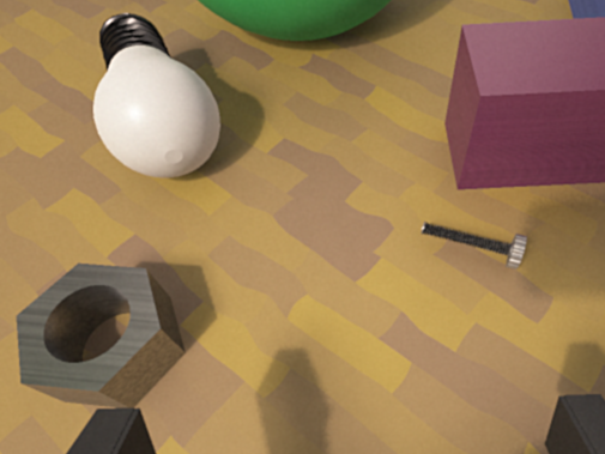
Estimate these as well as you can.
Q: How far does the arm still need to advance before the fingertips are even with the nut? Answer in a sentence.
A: The fingertips would draw level with the nut after a forward move of 2.2 inches.
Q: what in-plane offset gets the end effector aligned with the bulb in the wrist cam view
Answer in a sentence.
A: To face the bulb head-on, the hand should translate 2.5 inches to the left and 1.8 inches up.
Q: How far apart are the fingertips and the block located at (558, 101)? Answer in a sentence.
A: The distance separating the block located at (558, 101) from the fingertips is 4.7 inches.
